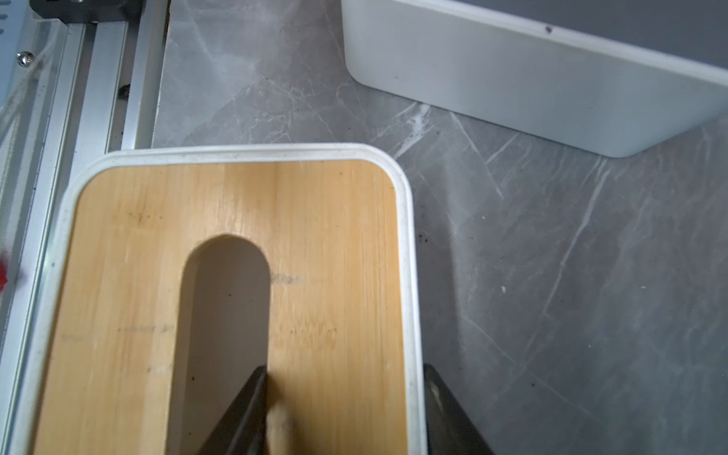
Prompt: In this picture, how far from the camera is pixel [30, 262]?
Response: approx. 15.1 centimeters

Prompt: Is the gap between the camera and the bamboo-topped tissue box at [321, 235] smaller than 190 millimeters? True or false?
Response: true

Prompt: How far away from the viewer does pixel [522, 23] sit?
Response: approx. 11.8 centimeters

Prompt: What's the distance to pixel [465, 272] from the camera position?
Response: approx. 15.8 centimeters

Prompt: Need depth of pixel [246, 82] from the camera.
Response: approx. 17.4 centimeters

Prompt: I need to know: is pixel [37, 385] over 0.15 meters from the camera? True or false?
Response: false

